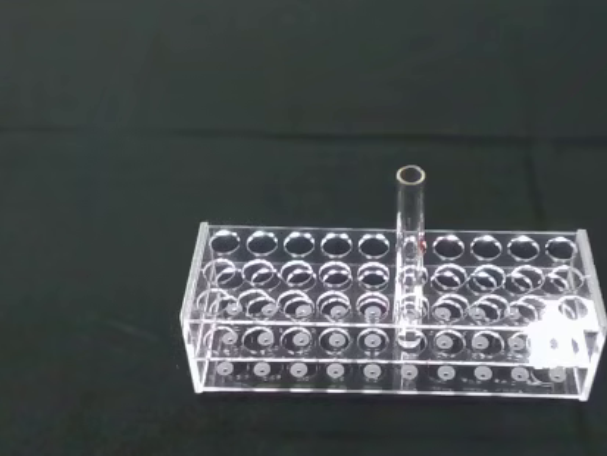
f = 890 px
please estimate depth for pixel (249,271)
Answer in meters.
about 0.567 meters
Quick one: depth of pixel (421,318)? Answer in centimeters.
about 54.4 centimeters
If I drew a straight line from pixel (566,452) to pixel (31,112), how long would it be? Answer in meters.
about 0.524 meters
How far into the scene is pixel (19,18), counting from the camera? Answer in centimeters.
about 90.4 centimeters
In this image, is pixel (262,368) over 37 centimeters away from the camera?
yep
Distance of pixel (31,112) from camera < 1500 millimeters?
yep
